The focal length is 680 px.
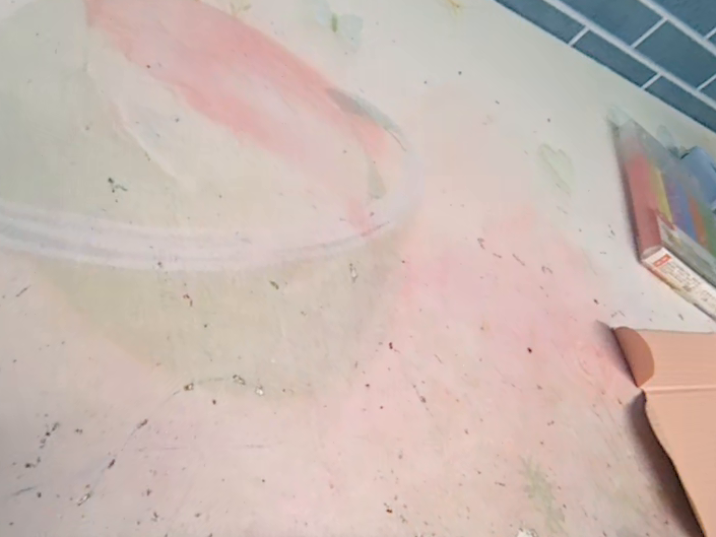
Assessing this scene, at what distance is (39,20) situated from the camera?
0.279m

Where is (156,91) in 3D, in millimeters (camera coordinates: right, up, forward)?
(-90, 70, 301)

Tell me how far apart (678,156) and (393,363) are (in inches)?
18.56

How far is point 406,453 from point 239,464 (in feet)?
0.269

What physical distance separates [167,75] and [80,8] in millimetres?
43

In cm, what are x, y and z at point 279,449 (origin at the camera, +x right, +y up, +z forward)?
(-3.1, -6.4, 24.7)

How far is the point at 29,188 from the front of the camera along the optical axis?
0.237m

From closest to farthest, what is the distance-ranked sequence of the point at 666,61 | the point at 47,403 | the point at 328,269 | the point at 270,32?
the point at 47,403 < the point at 328,269 < the point at 270,32 < the point at 666,61

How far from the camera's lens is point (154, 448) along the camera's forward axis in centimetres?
21.7

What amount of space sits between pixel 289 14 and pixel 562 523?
0.950 feet

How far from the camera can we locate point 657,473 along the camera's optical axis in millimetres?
400

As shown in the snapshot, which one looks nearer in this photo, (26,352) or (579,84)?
(26,352)

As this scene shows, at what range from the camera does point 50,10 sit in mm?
287

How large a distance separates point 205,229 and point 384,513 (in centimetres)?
12.9

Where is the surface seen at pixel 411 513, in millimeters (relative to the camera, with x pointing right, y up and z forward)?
(20, -94, 272)

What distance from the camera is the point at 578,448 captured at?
0.363 meters

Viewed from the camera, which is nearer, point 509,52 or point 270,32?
point 270,32

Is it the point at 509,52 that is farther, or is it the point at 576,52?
the point at 576,52

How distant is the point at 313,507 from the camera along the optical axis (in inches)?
9.59

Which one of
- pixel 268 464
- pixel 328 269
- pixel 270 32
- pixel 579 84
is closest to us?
pixel 268 464

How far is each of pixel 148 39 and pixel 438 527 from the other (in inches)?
9.35

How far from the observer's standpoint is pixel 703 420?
462mm

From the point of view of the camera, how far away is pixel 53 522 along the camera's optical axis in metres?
0.186
